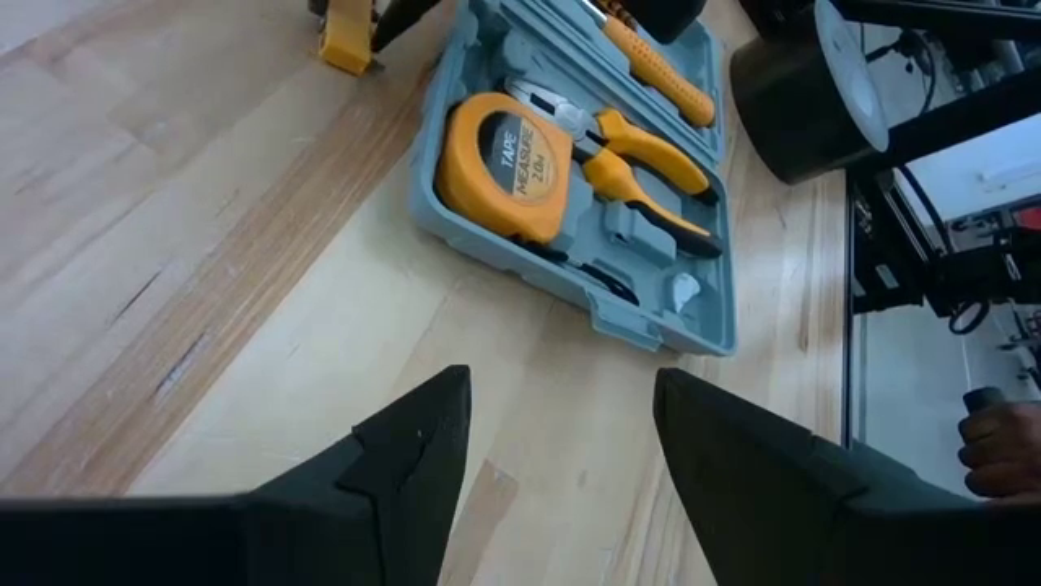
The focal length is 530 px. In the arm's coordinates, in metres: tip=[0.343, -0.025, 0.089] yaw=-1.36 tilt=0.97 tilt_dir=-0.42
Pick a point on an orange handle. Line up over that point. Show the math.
Orange handle: at (648, 65)
Spot straight below the gripper: (374, 434)
Error right in the image ≈ 0.136 m
Error up in the image ≈ 0.224 m
Image right, in the arm's axes = (cos(yaw), sin(yaw)) = (cos(-1.36), sin(-1.36)) = (0.209, -0.978)
Image up, in the arm's axes = (-sin(yaw), cos(yaw)) = (0.978, 0.209)
Move = error right × image right + error up × image up = 0.136 × (0.209, -0.978) + 0.224 × (0.978, 0.209) = (0.247, -0.086) m
New position = tip + move = (0.343, -0.025) + (0.247, -0.086) = (0.590, -0.111) m
Distance to move = √(0.247² + (-0.086)²) = 0.262 m
Lined up already (within 0.02 m)? 0.262 ≥ 0.02, so no
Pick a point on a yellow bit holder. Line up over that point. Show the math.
Yellow bit holder: at (345, 51)
Spot straight below the gripper: (374, 434)
Error right in the image ≈ -0.032 m
Error up in the image ≈ 0.136 m
Image right, in the arm's axes = (cos(yaw), sin(yaw)) = (cos(-1.36), sin(-1.36)) = (0.209, -0.978)
Image up, in the arm's axes = (-sin(yaw), cos(yaw)) = (0.978, 0.209)
Move = error right × image right + error up × image up = -0.032 × (0.209, -0.978) + 0.136 × (0.978, 0.209) = (0.126, 0.060) m
New position = tip + move = (0.343, -0.025) + (0.126, 0.060) = (0.469, 0.035) m
Distance to move = √(0.126² + 0.060²) = 0.140 m
Lined up already (within 0.02 m)? 0.140 ≥ 0.02, so no
